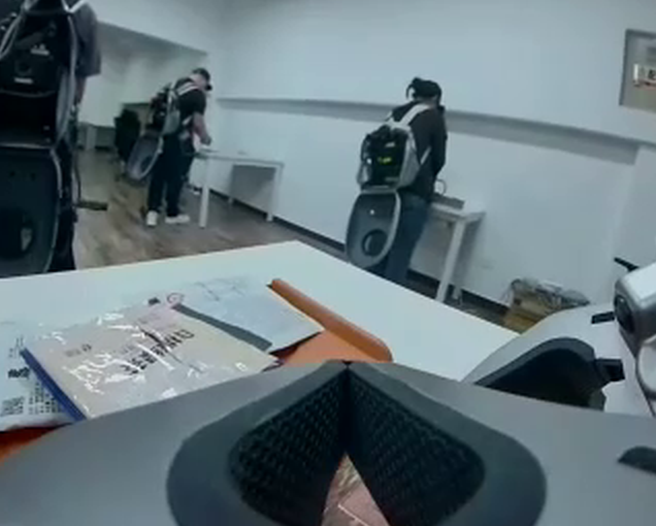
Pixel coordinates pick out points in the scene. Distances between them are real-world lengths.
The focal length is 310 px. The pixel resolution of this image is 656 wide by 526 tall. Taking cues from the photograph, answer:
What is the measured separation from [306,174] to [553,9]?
269.9cm

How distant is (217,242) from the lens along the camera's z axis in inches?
105.61

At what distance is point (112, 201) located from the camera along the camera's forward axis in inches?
123.81

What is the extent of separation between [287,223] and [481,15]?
2820 mm

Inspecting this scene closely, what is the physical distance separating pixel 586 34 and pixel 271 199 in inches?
134.52

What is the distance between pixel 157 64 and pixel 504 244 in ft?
20.032

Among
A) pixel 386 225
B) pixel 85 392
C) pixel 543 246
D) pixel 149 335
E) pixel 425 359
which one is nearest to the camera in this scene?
pixel 85 392

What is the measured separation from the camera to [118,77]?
459.5 centimetres

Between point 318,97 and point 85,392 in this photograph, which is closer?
point 85,392

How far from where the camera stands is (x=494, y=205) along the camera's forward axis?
84.87 inches

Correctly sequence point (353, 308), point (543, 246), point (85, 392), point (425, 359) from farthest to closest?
point (543, 246) → point (353, 308) → point (425, 359) → point (85, 392)

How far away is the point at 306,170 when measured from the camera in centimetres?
322.6

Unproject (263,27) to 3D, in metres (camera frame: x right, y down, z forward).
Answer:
(-0.841, -2.847, 3.124)

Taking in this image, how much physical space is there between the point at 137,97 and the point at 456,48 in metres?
5.680

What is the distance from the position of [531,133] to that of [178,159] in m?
2.955

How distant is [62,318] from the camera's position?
283mm

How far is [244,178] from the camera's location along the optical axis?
12.721 ft

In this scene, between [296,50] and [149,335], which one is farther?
[296,50]

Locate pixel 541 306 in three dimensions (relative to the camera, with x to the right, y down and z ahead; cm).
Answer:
(144.0, 33.9, 188.4)

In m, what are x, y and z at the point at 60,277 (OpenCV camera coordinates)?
(-0.349, 0.031, 0.346)

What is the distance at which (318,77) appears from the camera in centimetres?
280.9

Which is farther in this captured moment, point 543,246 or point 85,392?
point 543,246

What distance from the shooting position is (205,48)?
3613 mm
